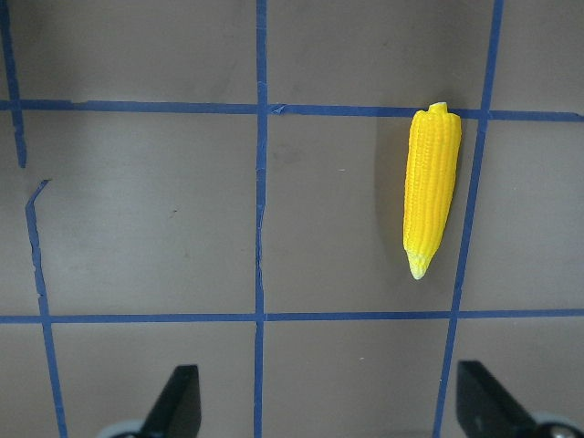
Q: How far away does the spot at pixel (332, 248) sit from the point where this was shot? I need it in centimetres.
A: I'd estimate 48.3 cm.
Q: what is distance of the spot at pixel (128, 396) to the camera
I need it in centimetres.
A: Close to 51.9 cm.
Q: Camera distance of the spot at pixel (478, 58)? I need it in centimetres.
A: I'd estimate 43.5 cm.
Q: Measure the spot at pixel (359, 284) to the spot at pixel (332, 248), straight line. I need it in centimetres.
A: Looks like 5.6 cm.
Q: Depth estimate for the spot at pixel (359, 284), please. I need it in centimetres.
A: The spot at pixel (359, 284) sits about 49.7 cm away.
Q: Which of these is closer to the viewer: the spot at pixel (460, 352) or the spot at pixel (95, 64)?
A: The spot at pixel (95, 64) is nearer.
